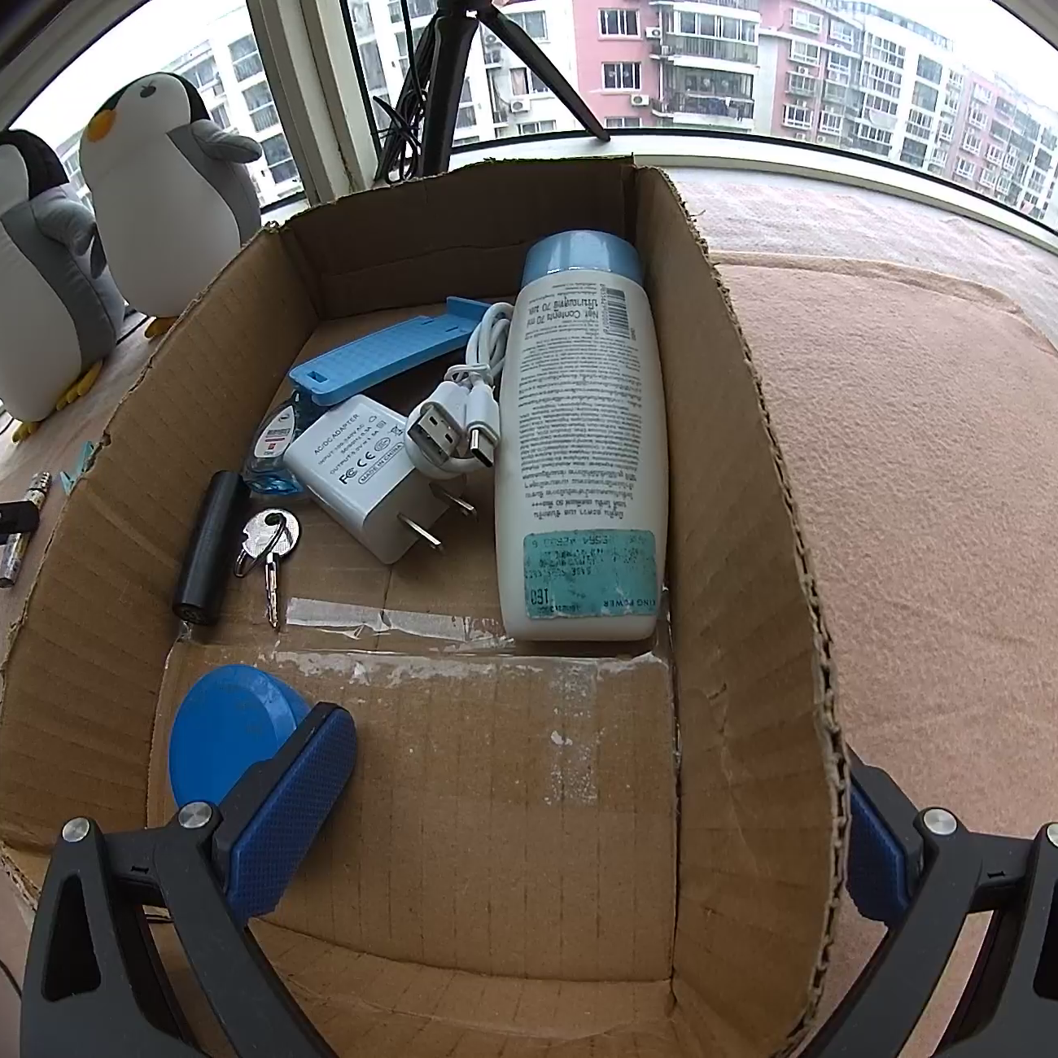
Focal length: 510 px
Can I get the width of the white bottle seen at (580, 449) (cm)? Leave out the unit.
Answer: 3.7
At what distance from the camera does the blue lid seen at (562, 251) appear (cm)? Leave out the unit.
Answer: 13.1
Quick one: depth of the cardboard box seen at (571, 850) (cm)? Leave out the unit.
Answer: 8.7
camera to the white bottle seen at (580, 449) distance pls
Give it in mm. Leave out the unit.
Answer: 104
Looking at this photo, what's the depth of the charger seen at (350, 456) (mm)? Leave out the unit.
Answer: 116
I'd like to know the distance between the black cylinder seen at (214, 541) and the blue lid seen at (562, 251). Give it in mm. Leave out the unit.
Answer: 132
